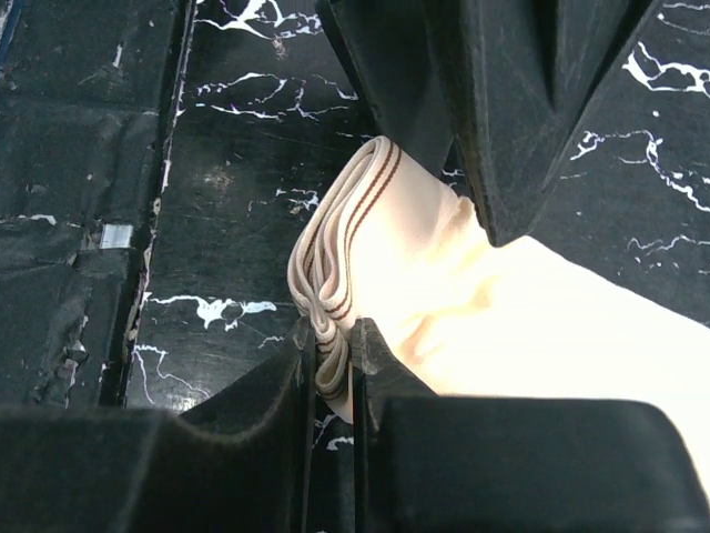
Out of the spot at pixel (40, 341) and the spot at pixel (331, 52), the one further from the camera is the spot at pixel (331, 52).
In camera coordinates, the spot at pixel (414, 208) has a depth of sixteen centimetres.
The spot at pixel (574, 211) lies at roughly nineteen centimetres from the camera.
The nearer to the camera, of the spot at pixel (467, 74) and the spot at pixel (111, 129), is the spot at pixel (467, 74).
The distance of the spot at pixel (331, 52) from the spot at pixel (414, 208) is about nine centimetres.
